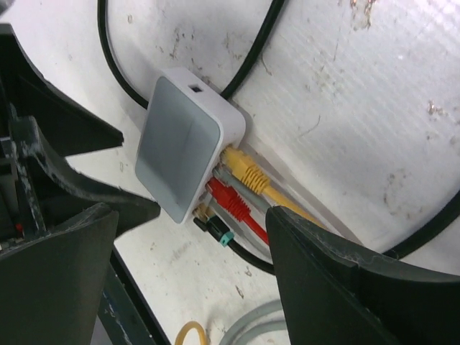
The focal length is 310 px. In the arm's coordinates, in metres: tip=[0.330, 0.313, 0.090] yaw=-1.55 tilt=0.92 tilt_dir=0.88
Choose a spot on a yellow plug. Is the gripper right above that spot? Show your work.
Yellow plug: pixel (239, 162)
Where the gripper would land: (256, 181)
Error right in the image ≈ -0.013 m
Error up in the image ≈ 0.010 m
Image right, in the arm's axes = (cos(yaw), sin(yaw)) = (cos(-1.55), sin(-1.55)) = (0.021, -1.000)
Image up, in the arm's axes = (-sin(yaw), cos(yaw)) = (1.000, 0.021)
Move = error right × image right + error up × image up = -0.013 × (0.021, -1.000) + 0.010 × (1.000, 0.021) = (0.010, 0.013) m
Target = tip + move = (0.330, 0.313) + (0.010, 0.013) = (0.340, 0.326) m
Length of the move = √(0.010² + 0.013²) = 0.016 m
Lined up (within 0.02 m)? 0.016 < 0.02, so yes
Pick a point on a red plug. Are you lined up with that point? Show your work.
Red plug: pixel (226, 197)
Where the gripper would land: (256, 181)
Error right in the image ≈ -0.023 m
Error up in the image ≈ -0.018 m
Image right, in the arm's axes = (cos(yaw), sin(yaw)) = (cos(-1.55), sin(-1.55)) = (0.021, -1.000)
Image up, in the arm's axes = (-sin(yaw), cos(yaw)) = (1.000, 0.021)
Move = error right × image right + error up × image up = -0.023 × (0.021, -1.000) + (-0.018) × (1.000, 0.021) = (-0.018, 0.023) m
Target = tip + move = (0.330, 0.313) + (-0.018, 0.023) = (0.312, 0.336) m
Length of the move = √((-0.018)² + 0.023²) = 0.029 m
Lined up (within 0.02 m)? 0.029 ≥ 0.02, so no
